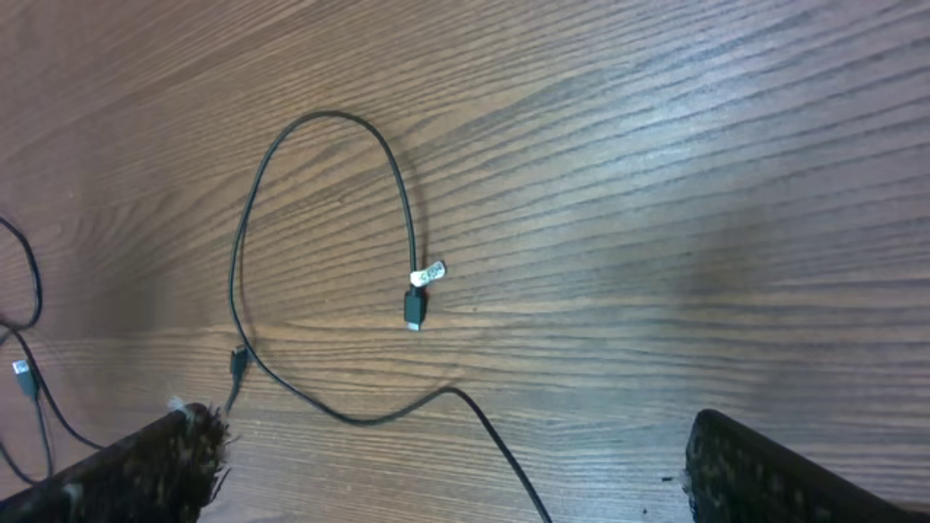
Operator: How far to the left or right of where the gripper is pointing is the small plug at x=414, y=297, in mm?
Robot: 31 left
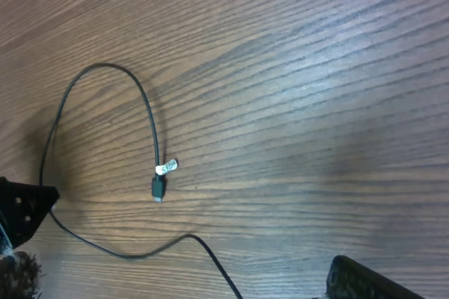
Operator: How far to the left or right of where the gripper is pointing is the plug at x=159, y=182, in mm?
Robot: 29 left
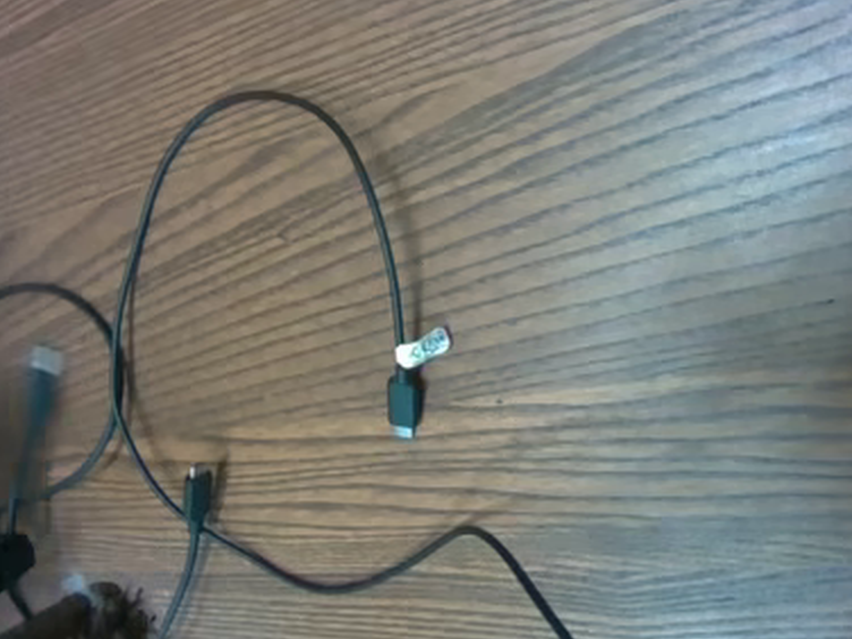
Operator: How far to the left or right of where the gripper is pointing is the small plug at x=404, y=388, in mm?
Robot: 44 left
